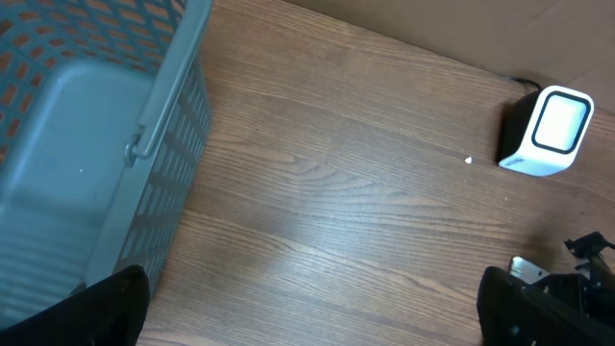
Between the grey basket located at (x=97, y=144) and the scanner located at (x=548, y=130), how far is it?
A: 0.672 m
B: 0.443 m
Answer:
A
How far off is the scanner located at (x=548, y=130) from whoever took this picture?
A: 0.466 m
B: 0.664 m
Answer:
A
Quick one: depth of point (x=563, y=297)?
A: 1.763 m
B: 0.391 m
C: 0.830 m
Answer:
B
Given 1.2 m, is point (x=373, y=134) nearer the camera than that?
A: No
B: Yes
Answer:
B
Tell me which of point (x=140, y=140) and point (x=369, y=175) sits nearer to the lens.
A: point (x=369, y=175)
B: point (x=140, y=140)
Answer:
B
